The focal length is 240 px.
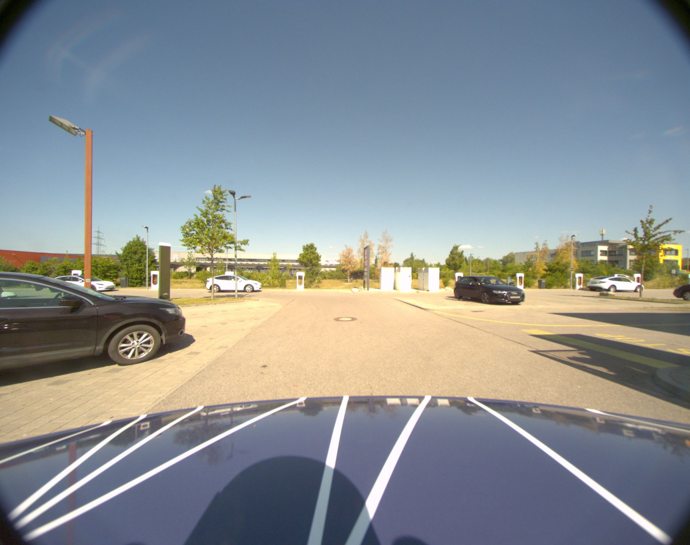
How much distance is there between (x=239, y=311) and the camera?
10.8 m

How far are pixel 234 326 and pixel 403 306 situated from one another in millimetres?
7589

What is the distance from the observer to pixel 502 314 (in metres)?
9.62

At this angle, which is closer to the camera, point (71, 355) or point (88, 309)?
point (71, 355)

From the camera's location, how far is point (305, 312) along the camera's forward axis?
10.6 metres

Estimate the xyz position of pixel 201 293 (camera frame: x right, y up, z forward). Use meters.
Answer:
(-12.55, -1.58, 21.04)

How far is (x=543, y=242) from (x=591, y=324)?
54.7 meters

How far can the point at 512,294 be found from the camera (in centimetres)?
1128

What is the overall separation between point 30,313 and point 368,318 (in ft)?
26.1

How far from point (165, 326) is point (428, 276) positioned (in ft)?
72.1

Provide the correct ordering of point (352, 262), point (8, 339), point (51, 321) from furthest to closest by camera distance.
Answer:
point (352, 262) > point (51, 321) > point (8, 339)

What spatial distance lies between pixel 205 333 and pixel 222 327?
0.91 meters

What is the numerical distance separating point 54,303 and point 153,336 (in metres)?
1.48

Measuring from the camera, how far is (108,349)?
12.8 feet

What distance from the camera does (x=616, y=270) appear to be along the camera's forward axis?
77.0 meters

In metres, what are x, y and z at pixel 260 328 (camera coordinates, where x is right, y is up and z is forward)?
(-2.68, -1.66, 7.55)

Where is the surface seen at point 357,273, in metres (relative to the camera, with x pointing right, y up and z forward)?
(2.23, 0.41, 48.65)

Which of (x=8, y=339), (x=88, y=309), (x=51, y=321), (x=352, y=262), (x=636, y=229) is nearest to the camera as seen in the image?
(x=8, y=339)

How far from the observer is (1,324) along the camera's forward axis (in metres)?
3.19

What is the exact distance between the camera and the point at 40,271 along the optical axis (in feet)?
81.4

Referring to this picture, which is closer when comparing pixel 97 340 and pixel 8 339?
pixel 8 339

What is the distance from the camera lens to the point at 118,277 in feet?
87.0
